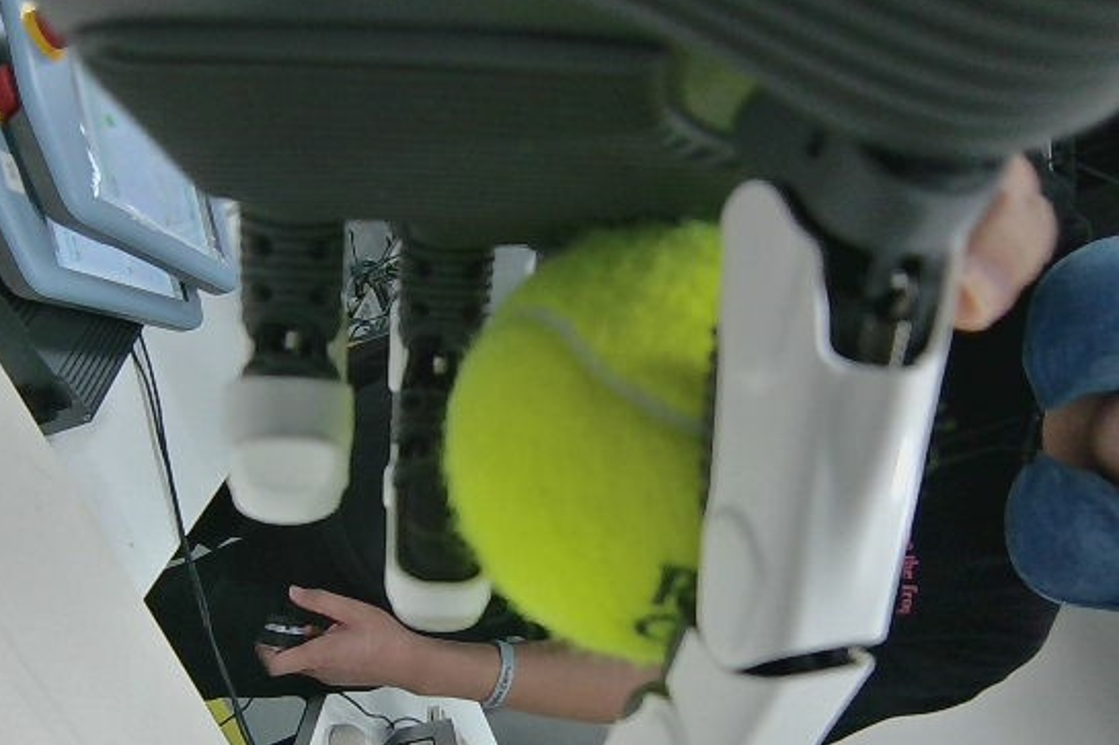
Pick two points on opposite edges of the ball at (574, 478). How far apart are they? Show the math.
True size ≈ 4.9 cm
Endpoints: (564, 636), (590, 234)
Size in pixels = sqrt((590 - 564)^2 + (636 - 234)^2) = 403 px
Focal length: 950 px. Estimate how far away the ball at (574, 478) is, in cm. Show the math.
Distance from the camera = focal length * true size / size in pixels = 950 * 4.9 / 403 = 11.6 cm
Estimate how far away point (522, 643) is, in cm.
95.4
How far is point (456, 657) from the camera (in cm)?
93.0
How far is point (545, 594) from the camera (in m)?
0.12
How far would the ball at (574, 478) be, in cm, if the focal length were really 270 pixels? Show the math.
Distance from the camera = focal length * true size / size in pixels = 270 * 4.9 / 403 = 3.3 cm
